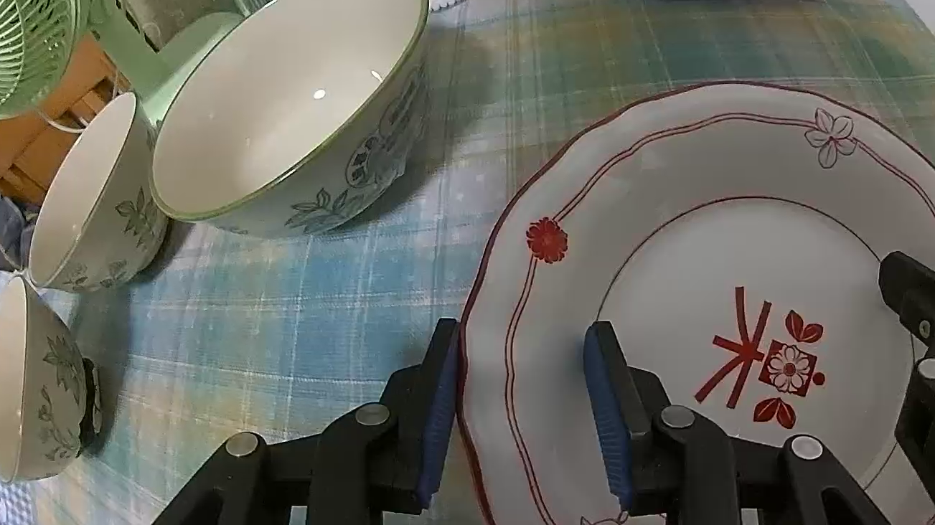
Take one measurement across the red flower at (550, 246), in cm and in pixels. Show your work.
True size ≈ 1.3 cm
Edge pixels: (537, 221), (558, 261)
Apparent size = √((558 − 537)² + (261 − 221)²) = 45 px
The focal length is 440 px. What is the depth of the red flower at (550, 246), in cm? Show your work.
Distance from the camera = focal length × true size / apparent size = 440 × 1.3 / 45 = 12.7 cm
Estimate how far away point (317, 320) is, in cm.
15.8
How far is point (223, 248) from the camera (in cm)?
18.7
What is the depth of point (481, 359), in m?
0.108
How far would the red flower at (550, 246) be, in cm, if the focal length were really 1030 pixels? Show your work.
Distance from the camera = focal length × true size / apparent size = 1030 × 1.3 / 45 = 29.8 cm
